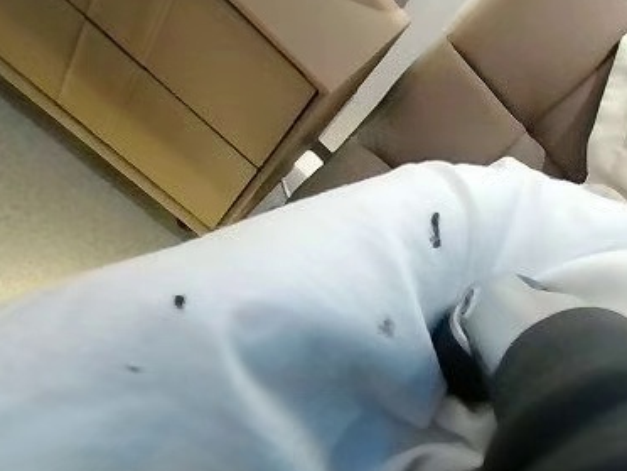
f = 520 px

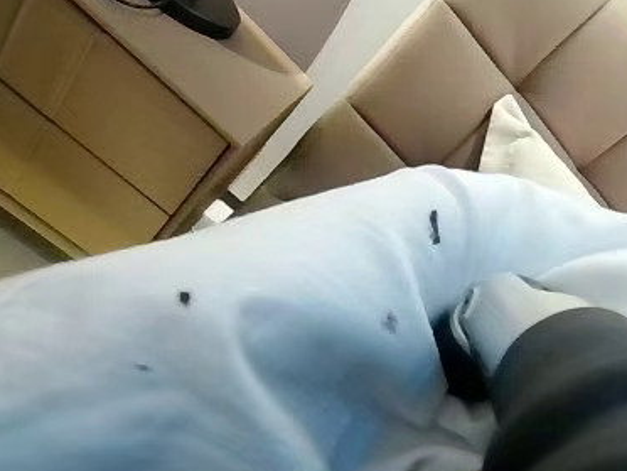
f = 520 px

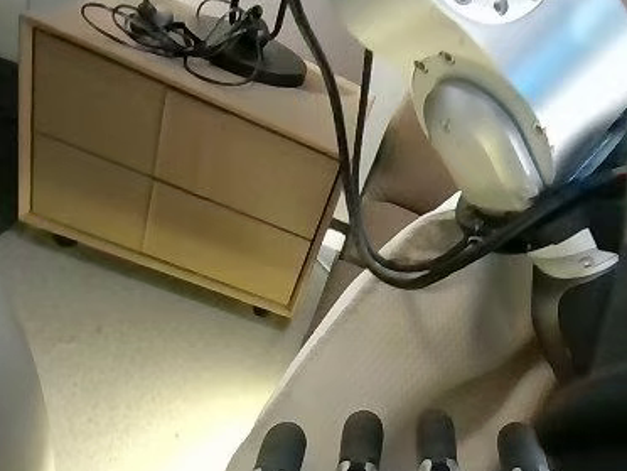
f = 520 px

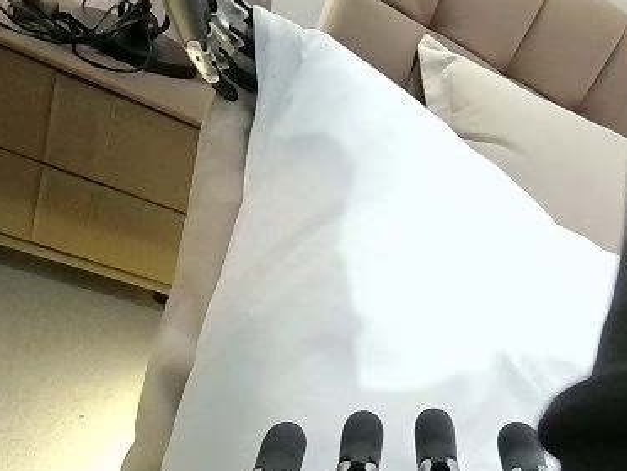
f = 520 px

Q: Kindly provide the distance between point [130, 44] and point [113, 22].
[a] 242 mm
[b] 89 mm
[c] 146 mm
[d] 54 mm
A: [d] 54 mm
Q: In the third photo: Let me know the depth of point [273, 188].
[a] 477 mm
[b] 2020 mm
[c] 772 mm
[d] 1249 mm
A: [c] 772 mm
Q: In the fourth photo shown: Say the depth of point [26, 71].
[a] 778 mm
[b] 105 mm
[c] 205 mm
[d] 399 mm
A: [a] 778 mm
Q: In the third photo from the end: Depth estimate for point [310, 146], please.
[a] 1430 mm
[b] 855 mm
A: [b] 855 mm
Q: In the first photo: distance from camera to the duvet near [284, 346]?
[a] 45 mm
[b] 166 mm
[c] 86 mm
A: [c] 86 mm
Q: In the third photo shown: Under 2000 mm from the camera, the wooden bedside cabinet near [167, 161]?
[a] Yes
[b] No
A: [a] Yes
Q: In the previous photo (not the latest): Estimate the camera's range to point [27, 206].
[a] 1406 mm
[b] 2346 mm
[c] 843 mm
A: [c] 843 mm
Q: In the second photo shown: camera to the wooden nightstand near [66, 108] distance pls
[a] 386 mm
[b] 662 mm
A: [b] 662 mm
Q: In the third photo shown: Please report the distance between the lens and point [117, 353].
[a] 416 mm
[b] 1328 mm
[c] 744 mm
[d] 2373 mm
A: [c] 744 mm
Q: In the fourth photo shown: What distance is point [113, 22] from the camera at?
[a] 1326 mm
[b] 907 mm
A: [b] 907 mm
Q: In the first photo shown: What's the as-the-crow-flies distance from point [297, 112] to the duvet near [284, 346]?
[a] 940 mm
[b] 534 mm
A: [b] 534 mm
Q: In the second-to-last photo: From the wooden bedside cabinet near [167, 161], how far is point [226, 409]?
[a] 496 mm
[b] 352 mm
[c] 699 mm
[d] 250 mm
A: [b] 352 mm
